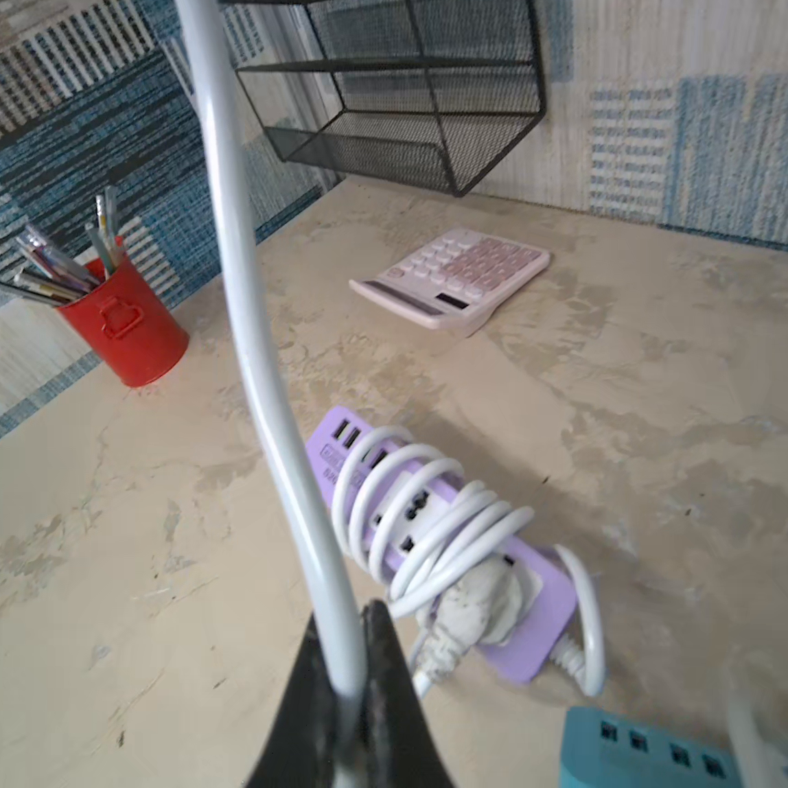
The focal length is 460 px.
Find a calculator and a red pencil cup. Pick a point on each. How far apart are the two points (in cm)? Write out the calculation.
Calculator: pixel (462, 274), depth: about 41.2 cm
Red pencil cup: pixel (119, 317), depth: about 48.9 cm
Offset across the image: about 34.4 cm
Depth offset = 48.9 - 41.2 = 7.7 cm
Distance = sqrt(offset across the image^2 + depth offset^2) = sqrt(34.4^2 + 7.7^2) = 35.3 cm
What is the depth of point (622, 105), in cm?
38.2
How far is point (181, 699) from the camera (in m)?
0.281
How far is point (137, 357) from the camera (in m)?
0.516
